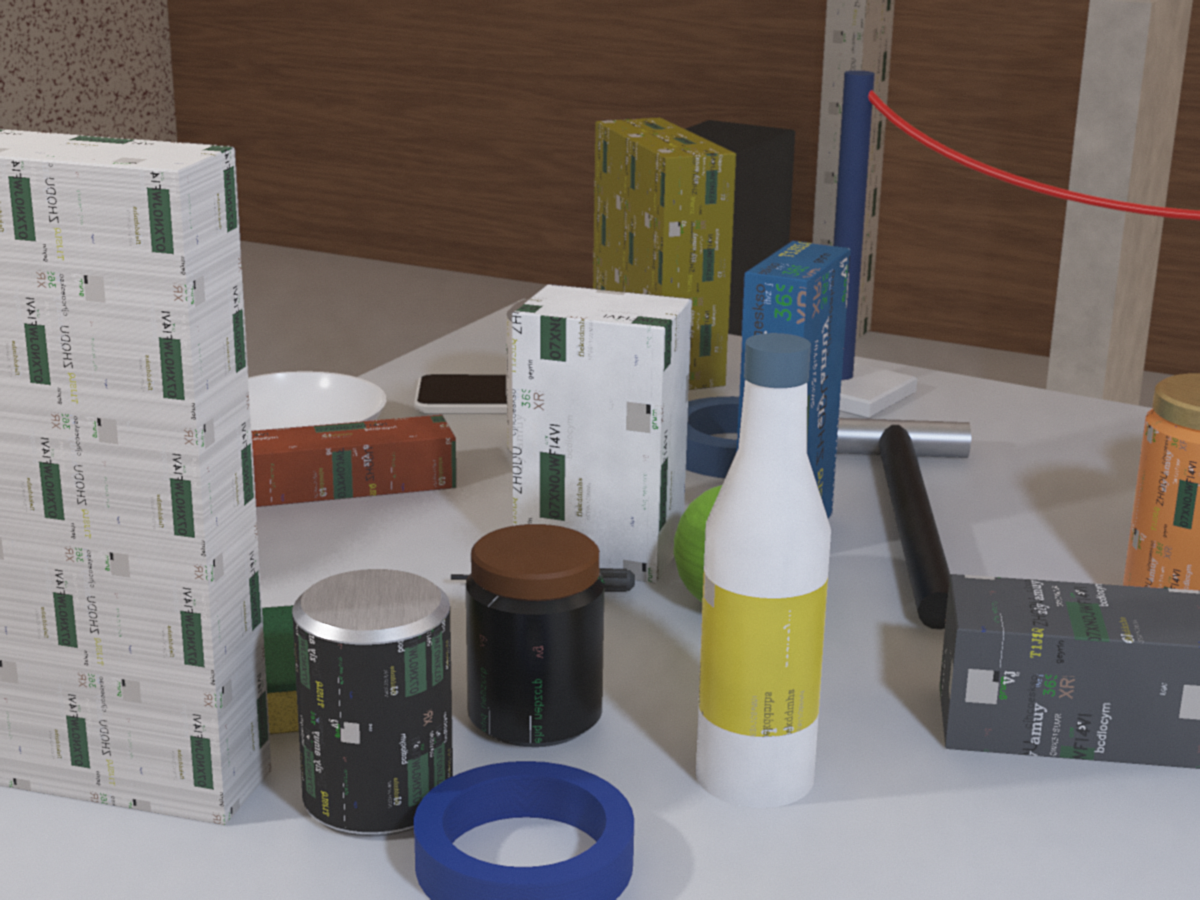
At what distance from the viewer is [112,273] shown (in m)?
0.765

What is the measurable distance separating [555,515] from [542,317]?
0.129 m

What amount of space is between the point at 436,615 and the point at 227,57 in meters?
4.065

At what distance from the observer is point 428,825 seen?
32.12 inches

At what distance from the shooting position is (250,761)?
2.871 ft

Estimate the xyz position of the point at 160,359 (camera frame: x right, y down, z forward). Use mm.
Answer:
(-191, -39, 774)

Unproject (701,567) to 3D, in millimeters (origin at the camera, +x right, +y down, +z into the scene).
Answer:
(60, 69, 1043)

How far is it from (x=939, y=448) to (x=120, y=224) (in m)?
0.723

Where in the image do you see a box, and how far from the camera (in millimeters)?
(667, 227), 1396 millimeters

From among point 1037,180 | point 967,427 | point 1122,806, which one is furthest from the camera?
point 1037,180

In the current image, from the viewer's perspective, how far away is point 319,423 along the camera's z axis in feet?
4.456

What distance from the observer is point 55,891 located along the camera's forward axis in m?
0.805

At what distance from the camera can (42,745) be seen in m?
0.868

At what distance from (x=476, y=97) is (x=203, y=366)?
3.685 meters

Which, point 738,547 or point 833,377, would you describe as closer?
point 738,547

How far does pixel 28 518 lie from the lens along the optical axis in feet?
2.698

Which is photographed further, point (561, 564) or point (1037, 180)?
point (1037, 180)

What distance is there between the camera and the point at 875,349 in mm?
4009
